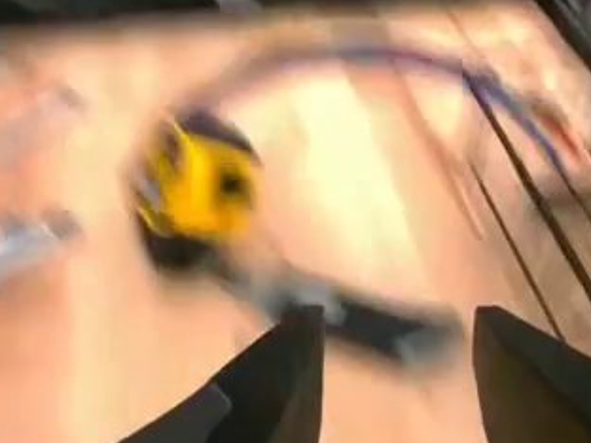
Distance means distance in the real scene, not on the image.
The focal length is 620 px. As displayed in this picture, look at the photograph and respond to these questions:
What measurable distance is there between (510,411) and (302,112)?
42.3cm

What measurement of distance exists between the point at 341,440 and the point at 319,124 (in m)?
0.250

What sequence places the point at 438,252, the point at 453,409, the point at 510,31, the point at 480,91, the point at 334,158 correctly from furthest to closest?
the point at 510,31 → the point at 480,91 → the point at 334,158 → the point at 438,252 → the point at 453,409

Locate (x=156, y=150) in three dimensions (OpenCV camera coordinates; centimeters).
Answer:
(-8.2, -4.3, 37.5)

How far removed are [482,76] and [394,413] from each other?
323 mm

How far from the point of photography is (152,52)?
0.534 m

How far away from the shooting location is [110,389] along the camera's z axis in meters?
0.344

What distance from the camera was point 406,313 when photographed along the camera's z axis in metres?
0.352

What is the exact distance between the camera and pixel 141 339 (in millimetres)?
363

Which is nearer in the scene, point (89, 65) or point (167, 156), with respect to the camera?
point (167, 156)

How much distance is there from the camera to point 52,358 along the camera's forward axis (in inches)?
13.95

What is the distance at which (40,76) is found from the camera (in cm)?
50.8

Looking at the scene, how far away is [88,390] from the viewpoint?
0.343 metres

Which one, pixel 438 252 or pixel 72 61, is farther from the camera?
pixel 72 61

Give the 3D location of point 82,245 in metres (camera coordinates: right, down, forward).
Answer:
(-0.136, 0.015, 0.405)

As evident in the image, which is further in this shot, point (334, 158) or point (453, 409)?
point (334, 158)

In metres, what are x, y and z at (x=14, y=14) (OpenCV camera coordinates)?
(-0.235, -0.174, 0.531)

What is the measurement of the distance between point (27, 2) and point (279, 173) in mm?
273

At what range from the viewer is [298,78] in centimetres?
52.0

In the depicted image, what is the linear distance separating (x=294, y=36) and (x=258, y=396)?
52.0 cm

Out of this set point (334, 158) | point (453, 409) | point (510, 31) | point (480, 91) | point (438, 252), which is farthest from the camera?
point (510, 31)

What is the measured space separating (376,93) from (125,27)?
230 mm

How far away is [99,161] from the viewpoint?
451mm
